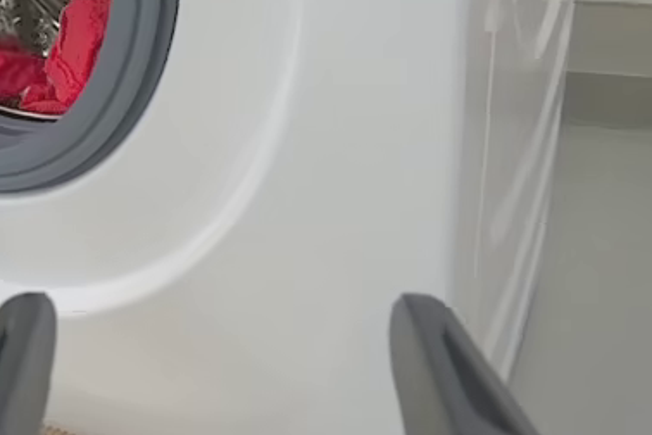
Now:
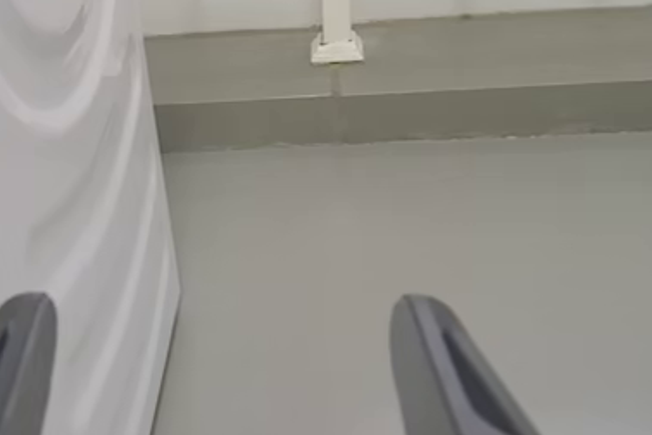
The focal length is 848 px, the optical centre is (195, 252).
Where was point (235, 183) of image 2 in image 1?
[603, 163]
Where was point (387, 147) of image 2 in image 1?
out of view
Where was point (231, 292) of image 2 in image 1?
[595, 275]
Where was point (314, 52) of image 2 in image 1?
out of view
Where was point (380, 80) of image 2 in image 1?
out of view
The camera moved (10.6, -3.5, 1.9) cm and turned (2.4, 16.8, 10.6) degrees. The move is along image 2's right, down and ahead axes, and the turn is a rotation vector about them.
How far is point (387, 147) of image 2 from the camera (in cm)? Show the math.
Same point in image 1: out of view, so can't triangulate
Estimated depth ≈ 117.5 cm
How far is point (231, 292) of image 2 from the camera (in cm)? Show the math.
Same point in image 1: (595, 275)
Lens distortion: small
Corrected for the turn = (595, 275) rotated by (-2.4, -16.8, -10.6) degrees = (323, 261)
Disparity in x = 323 - 231 = 92 px
Pixels from centre = 323 - 195 = 128 px
Depth = (focal length · move right - pixels from centre · move ahead) / disparity = (848 · 10.6 - 128 · 1.9) / 92 = (8988.8 - 243.2) / 92 = 8745.6 / 92 = 95.1 cm
